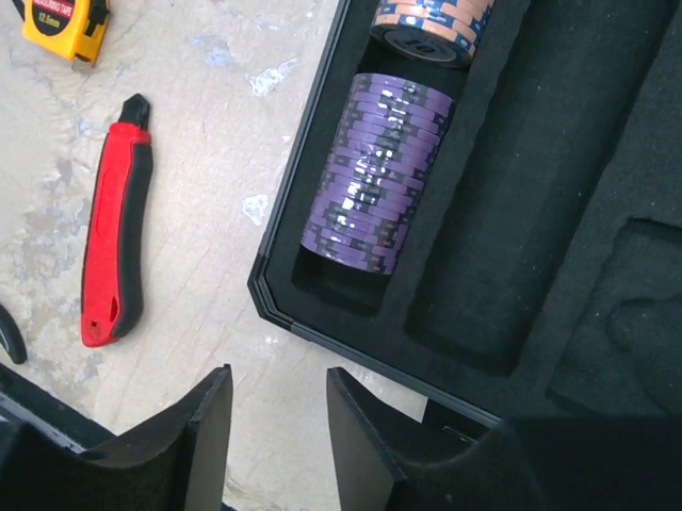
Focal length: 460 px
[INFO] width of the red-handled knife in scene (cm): 3.2
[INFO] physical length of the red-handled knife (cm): 15.2
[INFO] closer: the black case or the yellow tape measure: black case
